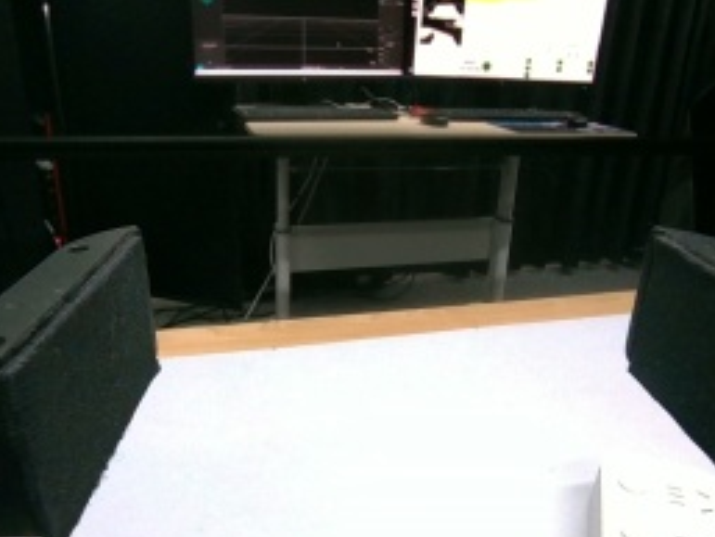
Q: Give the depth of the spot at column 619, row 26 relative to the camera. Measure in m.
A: 2.53 meters.
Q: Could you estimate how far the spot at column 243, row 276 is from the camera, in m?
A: 2.40 meters.
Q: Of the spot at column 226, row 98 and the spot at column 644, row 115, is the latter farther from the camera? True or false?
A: True.
